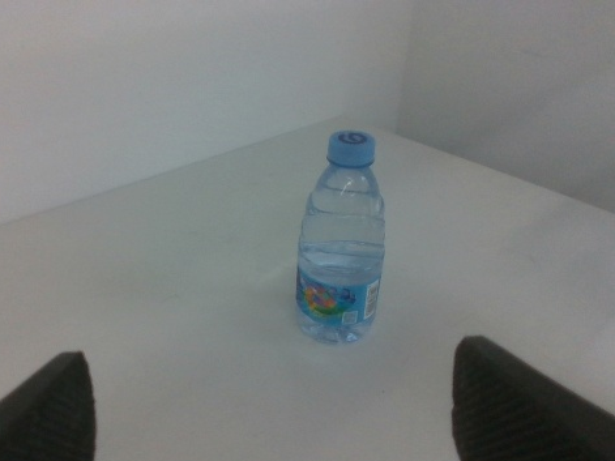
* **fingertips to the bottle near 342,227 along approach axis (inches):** 11.6
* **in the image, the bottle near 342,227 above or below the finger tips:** above
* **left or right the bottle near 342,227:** right
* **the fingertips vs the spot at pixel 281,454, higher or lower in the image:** higher
